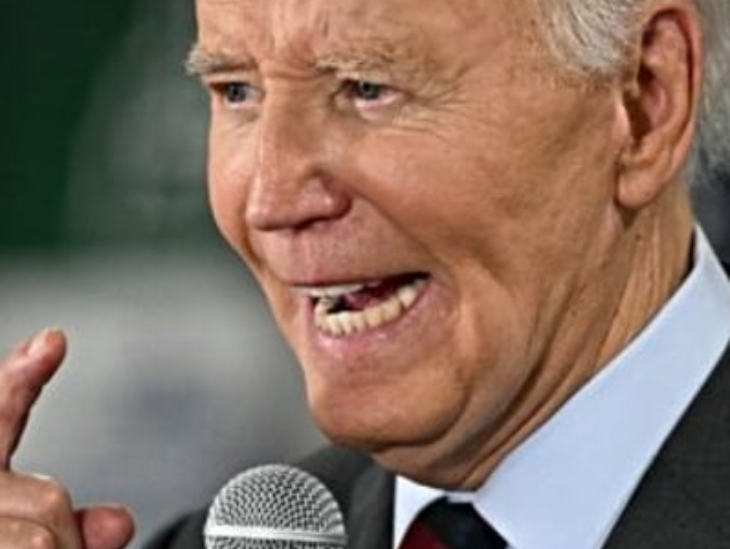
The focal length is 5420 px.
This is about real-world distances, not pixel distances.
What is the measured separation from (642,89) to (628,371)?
23 cm

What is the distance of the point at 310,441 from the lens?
6.67 meters

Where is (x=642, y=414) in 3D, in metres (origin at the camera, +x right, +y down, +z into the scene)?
(0.23, 0.11, 4.43)

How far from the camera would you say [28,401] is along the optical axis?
4.35 metres

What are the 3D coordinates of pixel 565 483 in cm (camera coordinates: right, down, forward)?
(16, 17, 440)

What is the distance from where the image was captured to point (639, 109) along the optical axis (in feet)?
14.4

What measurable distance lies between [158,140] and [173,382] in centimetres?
30

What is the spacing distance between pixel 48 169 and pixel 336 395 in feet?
8.03

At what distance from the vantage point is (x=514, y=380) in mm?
4326

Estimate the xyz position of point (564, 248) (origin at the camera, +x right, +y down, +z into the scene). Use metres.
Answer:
(0.16, -0.02, 4.32)

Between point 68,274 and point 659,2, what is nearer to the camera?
point 659,2

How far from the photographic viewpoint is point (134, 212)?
21.8 ft

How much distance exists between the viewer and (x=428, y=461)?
4446 millimetres

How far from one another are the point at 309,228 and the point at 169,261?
2396 mm

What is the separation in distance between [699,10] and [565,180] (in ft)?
0.70

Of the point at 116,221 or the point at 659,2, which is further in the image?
the point at 116,221

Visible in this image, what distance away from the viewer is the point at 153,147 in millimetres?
6666

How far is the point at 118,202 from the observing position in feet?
21.9

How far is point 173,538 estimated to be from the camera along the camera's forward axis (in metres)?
5.20

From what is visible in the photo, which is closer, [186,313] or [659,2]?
[659,2]

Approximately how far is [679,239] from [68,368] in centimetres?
217
